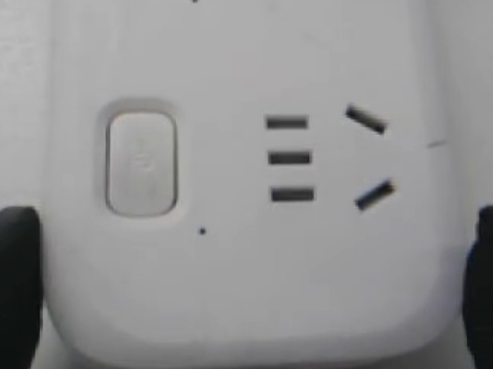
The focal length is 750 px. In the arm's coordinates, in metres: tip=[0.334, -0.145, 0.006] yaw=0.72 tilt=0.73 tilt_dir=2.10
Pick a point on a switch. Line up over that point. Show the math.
Switch: pixel (141, 179)
Going straight down, the gripper lands at: (263, 292)
Offset right in the image ≈ -0.020 m
Offset up in the image ≈ 0.016 m
Image right, in the arm's axes = (cos(yaw), sin(yaw)) = (cos(0.72), sin(0.72)) = (0.752, 0.659)
Image up, in the arm's axes = (-sin(yaw), cos(yaw)) = (-0.659, 0.752)
Move = offset right · image right + offset up · image up = -0.020 · (0.752, 0.659) + 0.016 · (-0.659, 0.752) = (-0.026, -0.001) m
Goal = tip + move = (0.334, -0.145) + (-0.026, -0.001) = (0.308, -0.146) m
Length of the move = √((-0.026)² + (-0.001)²) = 0.026 m
Lined up before the move (within 0.02 m)? 0.026 ≥ 0.02, so no
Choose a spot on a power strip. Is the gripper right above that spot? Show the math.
Power strip: pixel (250, 202)
Going straight down, the gripper lands at: (263, 292)
Offset right in the image ≈ -0.003 m
Offset up in the image ≈ 0.013 m
Image right, in the arm's axes = (cos(yaw), sin(yaw)) = (cos(0.72), sin(0.72)) = (0.752, 0.659)
Image up, in the arm's axes = (-sin(yaw), cos(yaw)) = (-0.659, 0.752)
Move = offset right · image right + offset up · image up = -0.003 · (0.752, 0.659) + 0.013 · (-0.659, 0.752) = (-0.011, 0.008) m
Goal = tip + move = (0.334, -0.145) + (-0.011, 0.008) = (0.323, -0.137) m
Length of the move = √((-0.011)² + 0.008²) = 0.014 m
Lined up (within 0.02 m)? 0.014 < 0.02, so yes
